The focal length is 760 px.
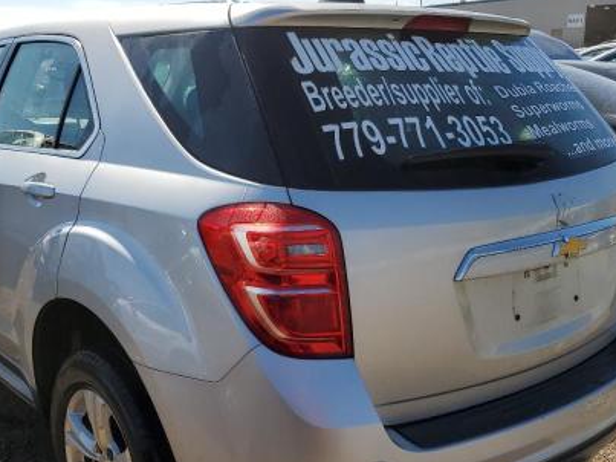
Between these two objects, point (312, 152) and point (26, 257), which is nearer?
point (312, 152)

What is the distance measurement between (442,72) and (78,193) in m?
1.17

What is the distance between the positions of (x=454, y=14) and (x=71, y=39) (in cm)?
131

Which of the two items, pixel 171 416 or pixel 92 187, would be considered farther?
pixel 92 187

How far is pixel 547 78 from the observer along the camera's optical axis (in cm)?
275

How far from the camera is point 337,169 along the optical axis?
1.93m

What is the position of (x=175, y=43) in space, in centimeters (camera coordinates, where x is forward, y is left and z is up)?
(226, 39, 55)

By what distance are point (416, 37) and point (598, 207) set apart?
2.48 ft

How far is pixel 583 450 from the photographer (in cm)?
226

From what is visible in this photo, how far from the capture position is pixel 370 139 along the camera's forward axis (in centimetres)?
202

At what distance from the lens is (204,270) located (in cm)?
187

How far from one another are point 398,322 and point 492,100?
0.87 metres

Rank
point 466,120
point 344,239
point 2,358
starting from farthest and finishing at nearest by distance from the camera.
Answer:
point 2,358
point 466,120
point 344,239

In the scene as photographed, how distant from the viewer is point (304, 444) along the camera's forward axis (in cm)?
176

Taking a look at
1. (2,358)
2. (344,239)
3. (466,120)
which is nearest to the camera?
(344,239)

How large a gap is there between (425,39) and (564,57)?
746 cm

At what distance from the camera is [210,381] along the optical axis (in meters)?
1.85

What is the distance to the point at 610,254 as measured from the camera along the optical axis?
2.45 m

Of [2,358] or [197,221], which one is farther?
[2,358]

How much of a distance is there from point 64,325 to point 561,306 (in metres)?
1.57

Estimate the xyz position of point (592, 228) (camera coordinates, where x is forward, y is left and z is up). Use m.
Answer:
(2.34, -0.84, 0.01)

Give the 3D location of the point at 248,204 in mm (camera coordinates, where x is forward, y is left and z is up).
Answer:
(1867, 146, 65)

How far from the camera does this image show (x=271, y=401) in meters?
1.77
